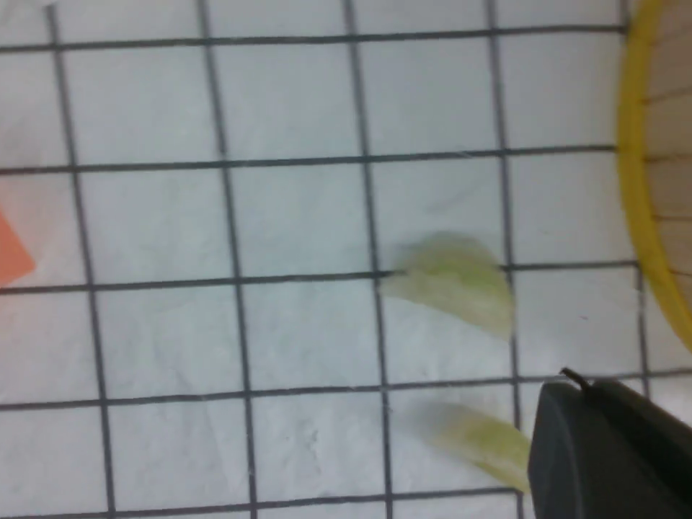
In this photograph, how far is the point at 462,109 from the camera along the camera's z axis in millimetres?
233

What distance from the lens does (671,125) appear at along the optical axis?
0.671 feet

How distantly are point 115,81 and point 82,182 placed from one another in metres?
0.036

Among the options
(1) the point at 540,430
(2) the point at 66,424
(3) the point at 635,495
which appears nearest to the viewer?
(3) the point at 635,495

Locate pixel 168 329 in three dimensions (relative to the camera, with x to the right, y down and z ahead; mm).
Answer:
(-62, 24, 225)

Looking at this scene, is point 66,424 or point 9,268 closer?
point 9,268

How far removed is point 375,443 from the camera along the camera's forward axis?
0.237 metres

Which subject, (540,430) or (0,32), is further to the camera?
(0,32)

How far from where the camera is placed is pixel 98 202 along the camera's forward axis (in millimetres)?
219

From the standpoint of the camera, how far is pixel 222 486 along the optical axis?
0.231 metres

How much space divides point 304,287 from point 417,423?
0.065 m

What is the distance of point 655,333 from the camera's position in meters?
0.248

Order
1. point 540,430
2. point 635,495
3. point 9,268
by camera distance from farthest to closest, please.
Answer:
1. point 9,268
2. point 540,430
3. point 635,495

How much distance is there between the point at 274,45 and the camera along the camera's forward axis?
22.3 cm

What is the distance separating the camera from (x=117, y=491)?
22.6cm

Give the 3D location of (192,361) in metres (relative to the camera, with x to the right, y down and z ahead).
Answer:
(-0.054, 0.036, 0.226)

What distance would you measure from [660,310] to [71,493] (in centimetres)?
22.3

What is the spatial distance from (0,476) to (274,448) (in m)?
0.094

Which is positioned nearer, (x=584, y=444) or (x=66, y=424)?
(x=584, y=444)

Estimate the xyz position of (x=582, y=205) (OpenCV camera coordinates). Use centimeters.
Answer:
(8.6, -2.0, 24.1)

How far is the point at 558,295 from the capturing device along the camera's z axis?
0.795 feet

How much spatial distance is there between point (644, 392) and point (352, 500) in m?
0.117

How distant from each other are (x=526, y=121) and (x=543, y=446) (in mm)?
153
